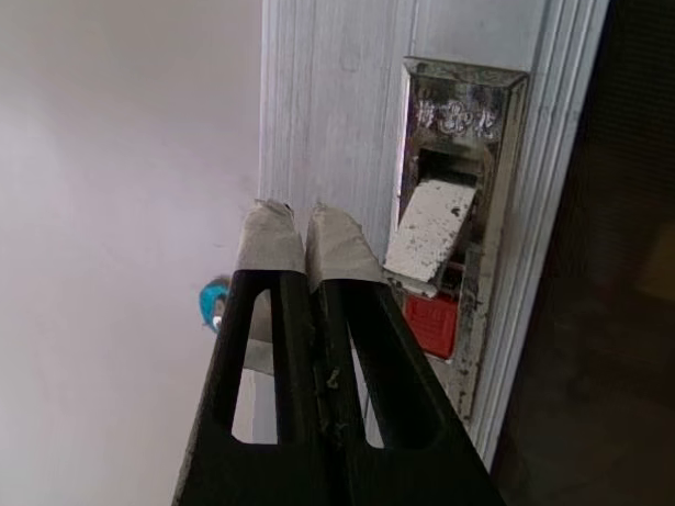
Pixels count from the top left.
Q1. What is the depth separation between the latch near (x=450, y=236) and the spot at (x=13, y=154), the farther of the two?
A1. 473 millimetres

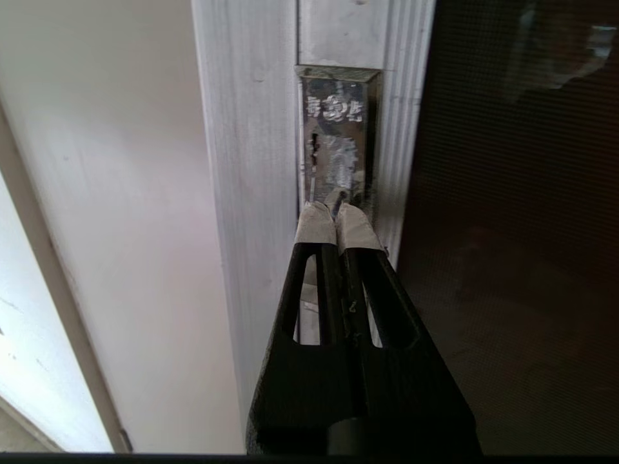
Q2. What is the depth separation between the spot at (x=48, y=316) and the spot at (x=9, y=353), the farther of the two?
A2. 341 millimetres

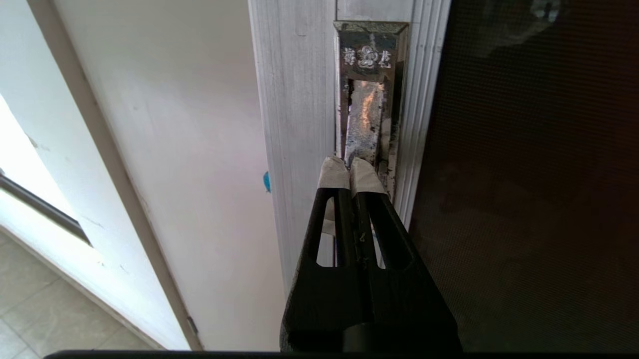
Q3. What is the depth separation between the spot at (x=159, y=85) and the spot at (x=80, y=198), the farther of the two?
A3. 453 millimetres

